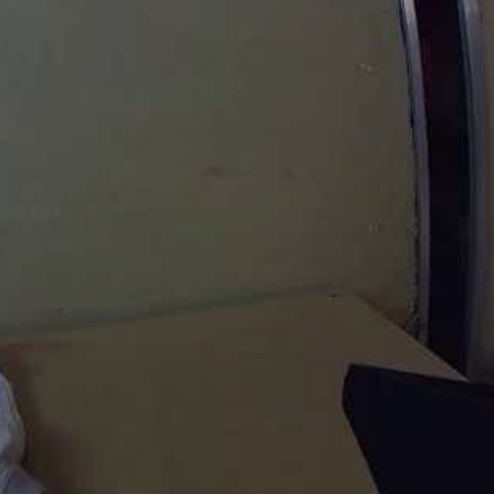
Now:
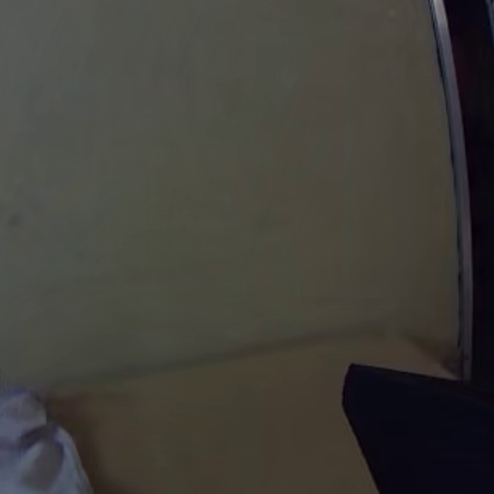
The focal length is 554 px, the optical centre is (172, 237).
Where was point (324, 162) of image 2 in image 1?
[280, 117]
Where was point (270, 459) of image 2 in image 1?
[213, 407]
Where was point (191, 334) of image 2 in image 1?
[138, 287]
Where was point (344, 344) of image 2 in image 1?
[296, 303]
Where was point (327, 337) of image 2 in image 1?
[279, 296]
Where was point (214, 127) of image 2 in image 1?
[168, 76]
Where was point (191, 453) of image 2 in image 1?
[131, 400]
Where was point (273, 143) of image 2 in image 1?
[228, 94]
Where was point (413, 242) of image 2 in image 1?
[369, 204]
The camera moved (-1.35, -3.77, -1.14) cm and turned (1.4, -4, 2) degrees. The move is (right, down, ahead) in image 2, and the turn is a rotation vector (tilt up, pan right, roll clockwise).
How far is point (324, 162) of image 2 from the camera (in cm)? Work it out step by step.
In image 1: (280, 117)
Lens distortion: too large to triangulate
Estimated depth ~ 56.0 cm
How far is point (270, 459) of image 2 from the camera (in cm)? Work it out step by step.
In image 1: (213, 407)
Lens distortion: too large to triangulate
Estimated depth ~ 38.6 cm
